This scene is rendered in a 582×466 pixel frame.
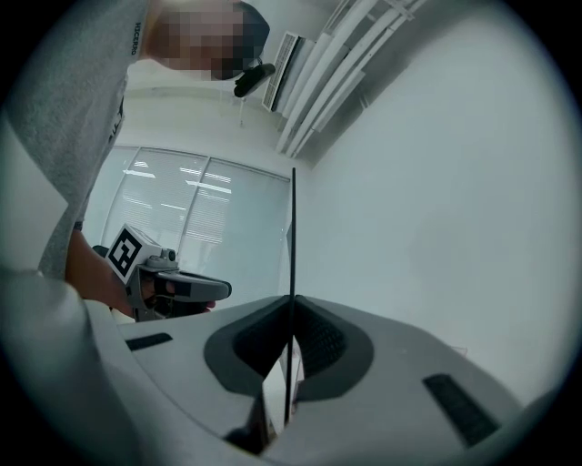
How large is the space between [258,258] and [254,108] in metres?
2.411

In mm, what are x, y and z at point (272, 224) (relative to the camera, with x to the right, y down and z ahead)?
(-216, -65, 1549)

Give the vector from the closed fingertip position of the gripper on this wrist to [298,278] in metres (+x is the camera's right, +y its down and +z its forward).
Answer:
(0.091, 0.503, 1.404)

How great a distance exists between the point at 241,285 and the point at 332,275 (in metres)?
0.889

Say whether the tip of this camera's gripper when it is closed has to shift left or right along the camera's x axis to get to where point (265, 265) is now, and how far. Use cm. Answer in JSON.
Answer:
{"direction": "left", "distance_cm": 27.2}

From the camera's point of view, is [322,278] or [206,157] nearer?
[322,278]

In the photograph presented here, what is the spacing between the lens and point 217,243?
50.79 inches

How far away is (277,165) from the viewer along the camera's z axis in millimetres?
1749

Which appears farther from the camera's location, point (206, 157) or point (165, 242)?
point (206, 157)

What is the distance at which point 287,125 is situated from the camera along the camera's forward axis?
4.524ft

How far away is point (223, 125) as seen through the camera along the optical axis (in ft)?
5.189

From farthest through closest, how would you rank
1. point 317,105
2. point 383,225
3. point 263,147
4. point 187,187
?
point 263,147 > point 187,187 > point 317,105 > point 383,225

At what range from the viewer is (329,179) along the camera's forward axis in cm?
140.8

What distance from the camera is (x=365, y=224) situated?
2.799ft

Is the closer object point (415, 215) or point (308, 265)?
point (415, 215)

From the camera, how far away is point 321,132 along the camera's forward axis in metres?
1.886

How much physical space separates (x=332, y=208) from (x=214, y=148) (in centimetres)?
161.5

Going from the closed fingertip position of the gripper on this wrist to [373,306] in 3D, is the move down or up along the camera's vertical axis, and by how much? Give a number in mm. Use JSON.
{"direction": "down", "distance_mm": 367}

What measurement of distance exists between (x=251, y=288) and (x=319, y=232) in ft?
2.965

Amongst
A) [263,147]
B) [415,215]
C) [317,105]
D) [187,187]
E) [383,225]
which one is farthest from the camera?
[263,147]

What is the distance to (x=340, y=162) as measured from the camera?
4.152ft

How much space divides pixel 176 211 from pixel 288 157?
1.573m

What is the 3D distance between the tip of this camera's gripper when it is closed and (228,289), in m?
0.116

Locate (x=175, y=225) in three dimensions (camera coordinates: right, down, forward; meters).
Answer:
(-1.171, -0.049, 1.157)

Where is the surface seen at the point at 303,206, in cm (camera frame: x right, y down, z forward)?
(15.3, -30.7, 174.2)

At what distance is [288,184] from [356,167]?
915mm

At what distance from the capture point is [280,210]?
5.321ft
